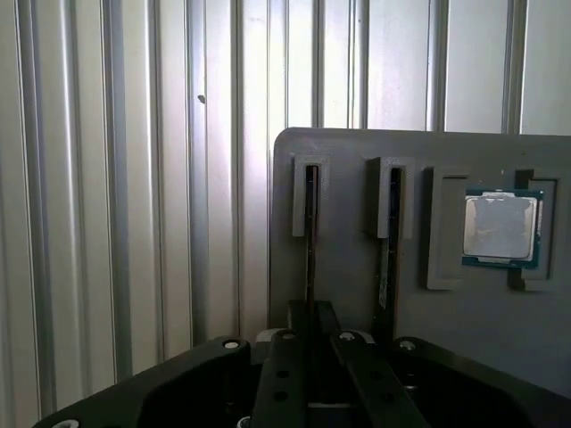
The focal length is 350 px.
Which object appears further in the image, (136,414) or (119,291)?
(119,291)

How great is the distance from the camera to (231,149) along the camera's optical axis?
0.566 feet

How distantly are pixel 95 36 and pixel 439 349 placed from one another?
0.197 m

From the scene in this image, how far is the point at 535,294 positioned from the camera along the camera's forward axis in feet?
0.569

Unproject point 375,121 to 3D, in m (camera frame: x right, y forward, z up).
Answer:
(0.044, 0.172, 0.047)

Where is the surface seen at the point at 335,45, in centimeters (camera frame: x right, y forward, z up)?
(2.4, 16.9, 8.4)

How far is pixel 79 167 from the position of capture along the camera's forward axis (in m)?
0.172

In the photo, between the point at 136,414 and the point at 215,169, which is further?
the point at 215,169

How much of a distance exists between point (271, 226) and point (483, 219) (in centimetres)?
9.9

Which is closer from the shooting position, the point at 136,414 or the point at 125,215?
the point at 136,414

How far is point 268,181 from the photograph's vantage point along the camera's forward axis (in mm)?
172

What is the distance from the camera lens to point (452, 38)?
0.170 metres

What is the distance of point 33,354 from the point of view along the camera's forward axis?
0.587ft

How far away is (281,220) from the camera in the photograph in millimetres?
168

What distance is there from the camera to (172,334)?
0.590 ft

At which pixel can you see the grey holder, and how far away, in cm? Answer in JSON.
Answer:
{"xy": [348, 277], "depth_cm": 17.0}

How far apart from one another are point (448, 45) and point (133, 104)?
156mm

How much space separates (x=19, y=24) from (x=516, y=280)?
0.268 metres
